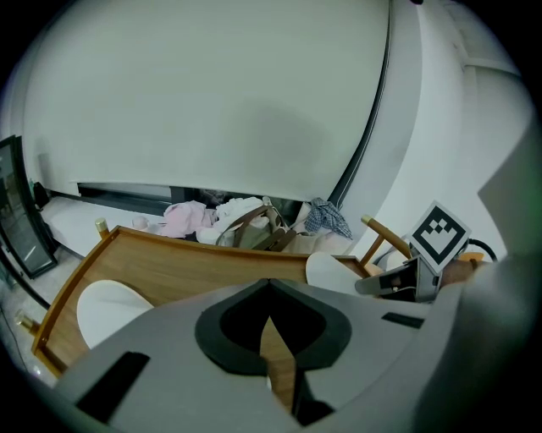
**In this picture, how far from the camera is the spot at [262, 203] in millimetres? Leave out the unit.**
583

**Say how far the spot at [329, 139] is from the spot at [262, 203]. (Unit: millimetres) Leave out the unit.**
463

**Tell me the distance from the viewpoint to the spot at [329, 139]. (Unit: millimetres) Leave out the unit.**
531

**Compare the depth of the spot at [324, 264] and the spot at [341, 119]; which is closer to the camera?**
spot at [324, 264]

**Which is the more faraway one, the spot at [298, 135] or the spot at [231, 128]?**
spot at [298, 135]

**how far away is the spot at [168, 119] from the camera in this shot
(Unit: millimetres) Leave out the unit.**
351

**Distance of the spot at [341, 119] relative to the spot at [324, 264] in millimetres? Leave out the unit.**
662

